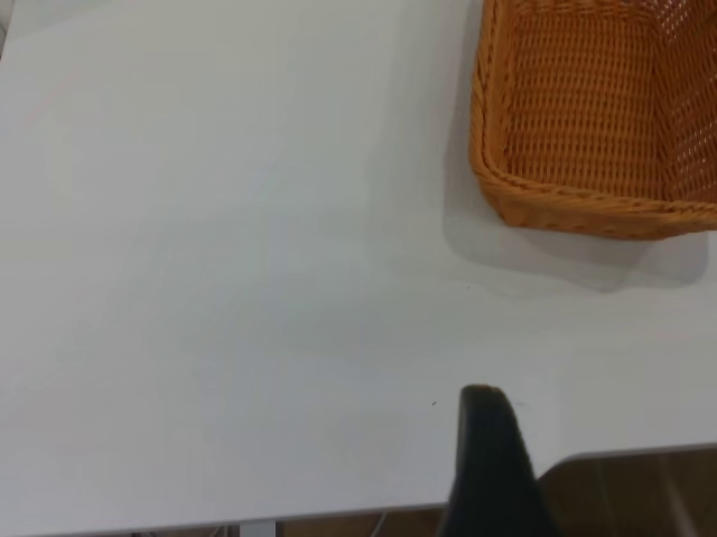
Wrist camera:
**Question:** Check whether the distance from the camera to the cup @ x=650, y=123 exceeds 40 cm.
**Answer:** I don't see any cup in this image.

